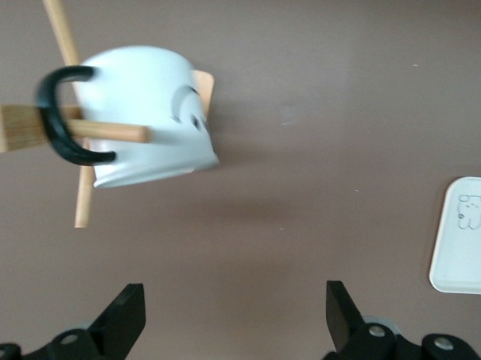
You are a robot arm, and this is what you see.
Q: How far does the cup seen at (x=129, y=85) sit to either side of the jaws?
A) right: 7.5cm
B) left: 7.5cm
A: B
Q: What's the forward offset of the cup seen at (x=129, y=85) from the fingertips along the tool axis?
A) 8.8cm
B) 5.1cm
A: B
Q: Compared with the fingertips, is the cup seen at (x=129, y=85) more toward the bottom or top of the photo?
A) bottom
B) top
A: B
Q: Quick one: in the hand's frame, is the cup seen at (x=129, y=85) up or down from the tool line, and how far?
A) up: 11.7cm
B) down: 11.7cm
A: A
